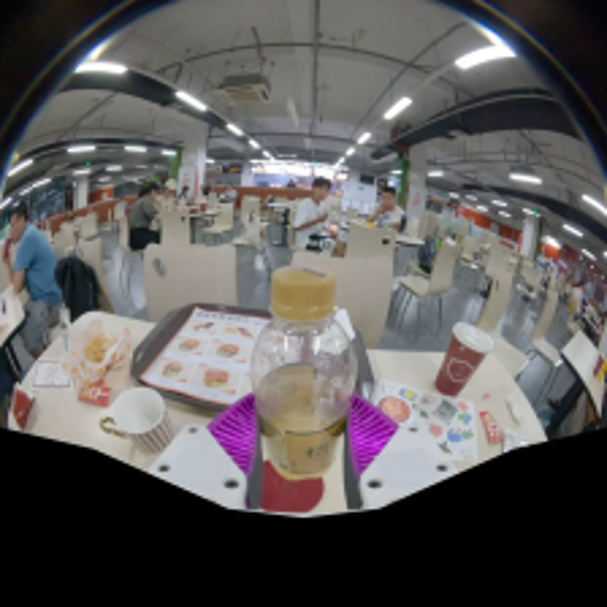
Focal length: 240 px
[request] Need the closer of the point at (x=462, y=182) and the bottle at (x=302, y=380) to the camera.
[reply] the bottle at (x=302, y=380)
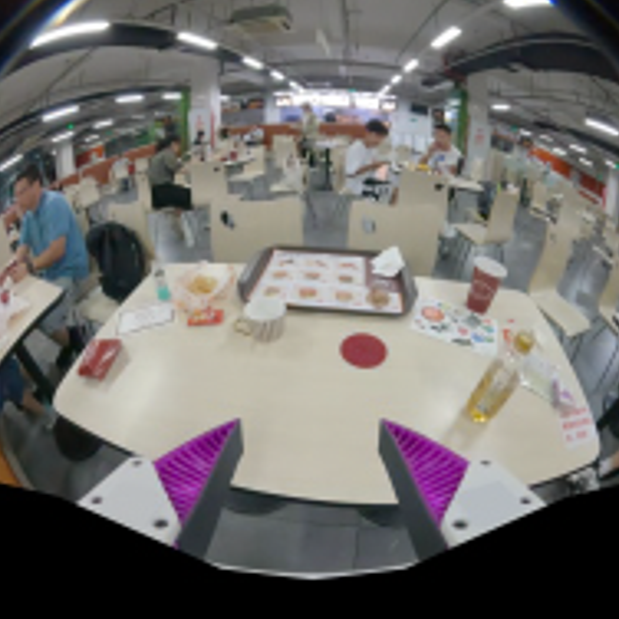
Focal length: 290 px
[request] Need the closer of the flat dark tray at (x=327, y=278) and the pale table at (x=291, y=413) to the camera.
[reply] the pale table
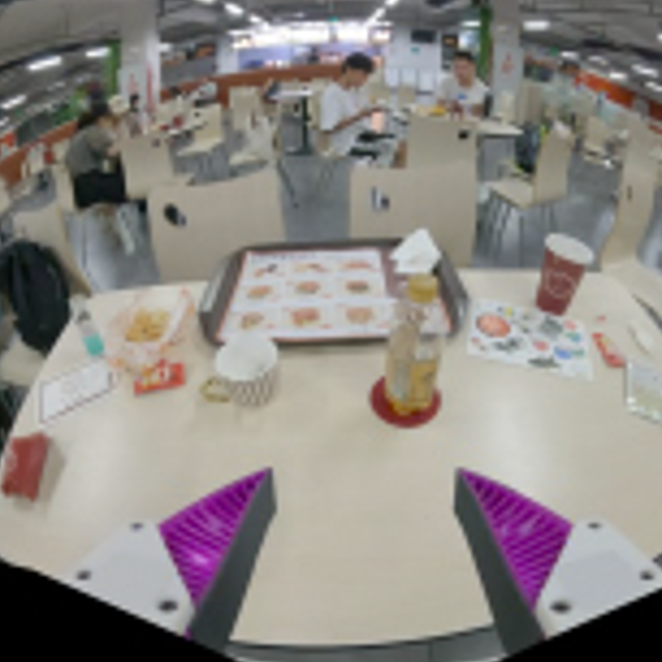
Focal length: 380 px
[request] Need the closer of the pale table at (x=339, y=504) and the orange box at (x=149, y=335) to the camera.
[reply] the pale table
